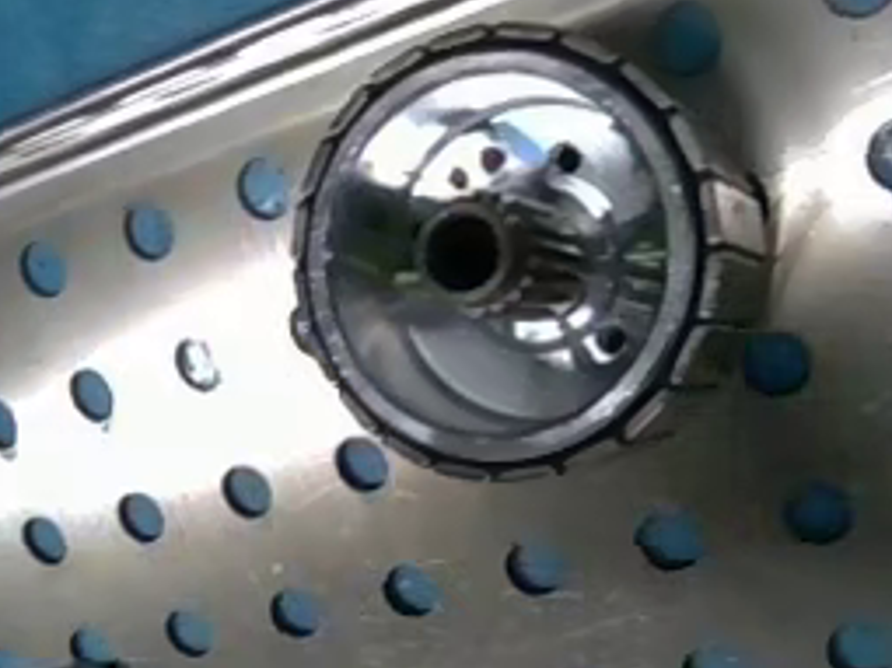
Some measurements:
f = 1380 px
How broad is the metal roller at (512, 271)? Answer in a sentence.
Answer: It measures about 1.8 inches.
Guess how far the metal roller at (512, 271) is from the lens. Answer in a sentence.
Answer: The depth is 5.6 inches.
